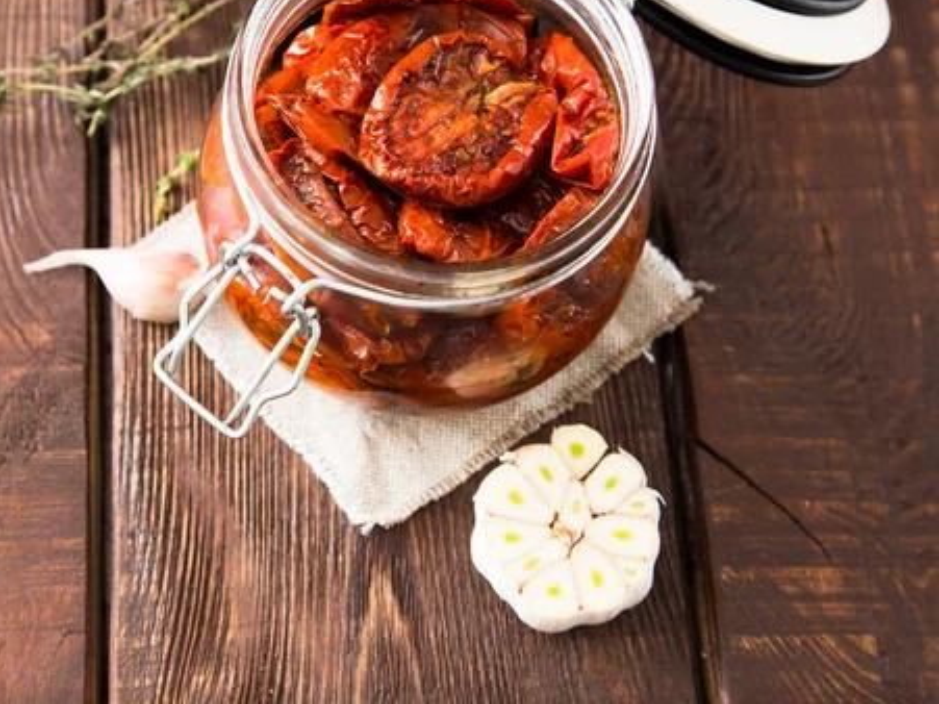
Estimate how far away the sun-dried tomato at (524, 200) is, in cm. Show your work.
Edges: (548, 172), (499, 228)
True size ~ 1.8 cm
Size in the image = sqrt((548 - 499)**2 + (228 - 172)**2) = 74 px
Focal length ~ 2320 px
Depth = focal length * true size / size in the image = 2320 * 1.8 / 74 = 56.4 cm
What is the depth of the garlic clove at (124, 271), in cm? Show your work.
Edges: (24, 272), (196, 210)
True size ~ 5.1 cm
Size in the image = sqrt((196 - 24)**2 + (272 - 210)**2) = 183 px
Depth = focal length * true size / size in the image = 2320 * 5.1 / 183 = 64.7 cm
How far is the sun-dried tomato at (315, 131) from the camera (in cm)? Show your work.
Edges: (274, 99), (357, 158)
True size ~ 2.5 cm
Size in the image = sqrt((357 - 274)**2 + (158 - 99)**2) = 102 px
Depth = focal length * true size / size in the image = 2320 * 2.5 / 102 = 56.9 cm
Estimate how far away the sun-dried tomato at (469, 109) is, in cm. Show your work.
Edges: (362, 119), (555, 119)
True size ~ 4.7 cm
Size in the image = 555 - 362 = 193 px
Depth = focal length * true size / size in the image = 2320 * 4.7 / 193 = 56.5 cm
